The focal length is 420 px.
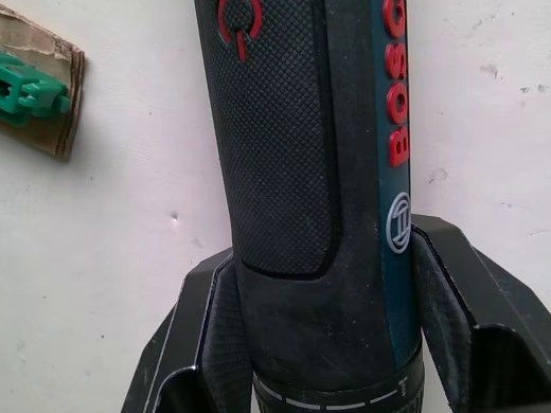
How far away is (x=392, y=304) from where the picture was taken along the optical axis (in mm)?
76

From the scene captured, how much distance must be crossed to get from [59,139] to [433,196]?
95 millimetres

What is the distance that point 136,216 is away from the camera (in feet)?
0.364

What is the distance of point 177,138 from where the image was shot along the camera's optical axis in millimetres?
105

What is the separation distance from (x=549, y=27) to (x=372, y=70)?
5.3cm

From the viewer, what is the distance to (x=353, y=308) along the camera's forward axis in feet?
0.242

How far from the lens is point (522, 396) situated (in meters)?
0.058

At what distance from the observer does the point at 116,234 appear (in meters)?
0.113

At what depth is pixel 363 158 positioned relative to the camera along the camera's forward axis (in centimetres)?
6.9

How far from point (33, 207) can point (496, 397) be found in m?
0.116

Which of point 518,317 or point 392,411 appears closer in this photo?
point 518,317

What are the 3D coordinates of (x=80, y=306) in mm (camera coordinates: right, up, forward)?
(-56, -29, 120)

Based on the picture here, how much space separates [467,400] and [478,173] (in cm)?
5.4

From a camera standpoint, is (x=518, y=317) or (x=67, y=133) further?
(x=67, y=133)

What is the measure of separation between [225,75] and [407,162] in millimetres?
38

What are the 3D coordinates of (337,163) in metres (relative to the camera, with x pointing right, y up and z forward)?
(0.010, 0.007, 0.068)

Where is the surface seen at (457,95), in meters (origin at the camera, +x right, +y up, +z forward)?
(0.042, 0.025, 0.094)

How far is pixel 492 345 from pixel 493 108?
5.8 centimetres

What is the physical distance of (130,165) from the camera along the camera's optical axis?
10.8 centimetres

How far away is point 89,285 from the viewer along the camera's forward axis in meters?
0.118

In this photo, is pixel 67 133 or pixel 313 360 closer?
pixel 313 360
